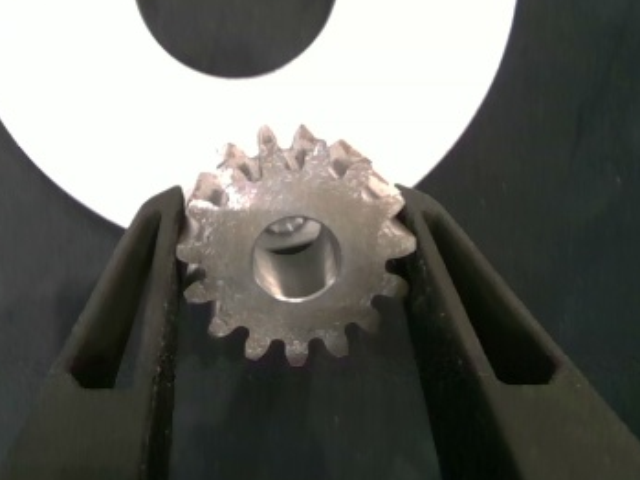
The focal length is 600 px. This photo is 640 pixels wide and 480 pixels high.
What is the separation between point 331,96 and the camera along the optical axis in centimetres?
15.0

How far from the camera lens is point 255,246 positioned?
0.325ft

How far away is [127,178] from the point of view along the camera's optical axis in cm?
14.6

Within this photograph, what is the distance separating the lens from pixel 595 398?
0.258 feet

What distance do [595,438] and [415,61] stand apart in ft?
0.337

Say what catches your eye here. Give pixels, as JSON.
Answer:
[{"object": "smaller gear", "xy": [296, 246]}]

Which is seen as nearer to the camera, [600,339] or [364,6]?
[364,6]

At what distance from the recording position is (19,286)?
0.507 ft

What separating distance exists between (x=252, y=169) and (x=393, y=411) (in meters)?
0.104

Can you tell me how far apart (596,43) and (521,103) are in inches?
0.94

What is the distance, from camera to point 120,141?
0.145 meters

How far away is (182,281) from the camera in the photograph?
10.4cm

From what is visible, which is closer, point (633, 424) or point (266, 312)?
point (266, 312)

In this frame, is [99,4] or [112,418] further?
[99,4]

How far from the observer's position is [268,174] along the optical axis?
0.096 metres

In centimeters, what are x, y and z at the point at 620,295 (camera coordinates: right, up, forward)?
(8.2, -1.5, 17.9)

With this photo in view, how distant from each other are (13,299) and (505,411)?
5.24 inches

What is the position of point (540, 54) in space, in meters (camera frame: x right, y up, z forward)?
(0.056, 0.048, 0.163)
